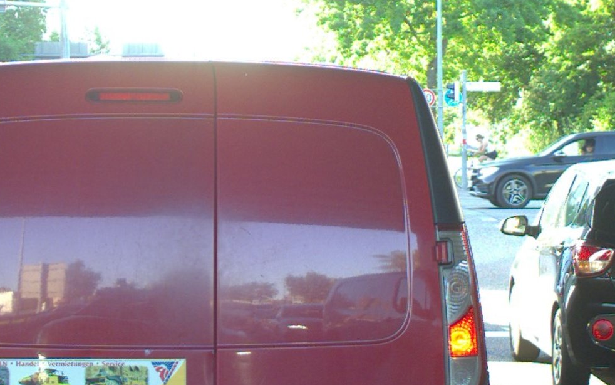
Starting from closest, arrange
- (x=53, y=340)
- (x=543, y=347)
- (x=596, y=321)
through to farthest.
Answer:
(x=53, y=340), (x=596, y=321), (x=543, y=347)

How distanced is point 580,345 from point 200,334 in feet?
27.4

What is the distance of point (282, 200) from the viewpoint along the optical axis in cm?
512

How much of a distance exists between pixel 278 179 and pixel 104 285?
0.49 m

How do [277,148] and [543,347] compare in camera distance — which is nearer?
[277,148]

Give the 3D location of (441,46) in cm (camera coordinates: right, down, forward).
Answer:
(468, -506, 7509)

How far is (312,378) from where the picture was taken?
511 centimetres

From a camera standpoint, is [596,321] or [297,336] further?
[596,321]

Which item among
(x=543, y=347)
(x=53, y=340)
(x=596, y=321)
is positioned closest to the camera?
(x=53, y=340)

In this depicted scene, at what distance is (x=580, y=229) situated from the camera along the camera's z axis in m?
12.9

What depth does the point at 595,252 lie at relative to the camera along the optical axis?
13.2 meters

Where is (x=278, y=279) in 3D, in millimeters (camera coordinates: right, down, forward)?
(-68, 205, 5078)

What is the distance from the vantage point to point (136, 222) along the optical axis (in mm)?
5084

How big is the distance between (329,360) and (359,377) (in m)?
0.09

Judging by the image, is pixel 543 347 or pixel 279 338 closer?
pixel 279 338

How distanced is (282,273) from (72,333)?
515 mm

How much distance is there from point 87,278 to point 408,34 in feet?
232

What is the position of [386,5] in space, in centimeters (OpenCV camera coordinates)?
(285, -666, 7725)

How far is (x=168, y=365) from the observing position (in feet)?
16.5

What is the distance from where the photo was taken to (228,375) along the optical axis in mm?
5060

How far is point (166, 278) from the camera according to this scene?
200 inches

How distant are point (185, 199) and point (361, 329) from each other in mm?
517

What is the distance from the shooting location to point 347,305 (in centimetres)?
511
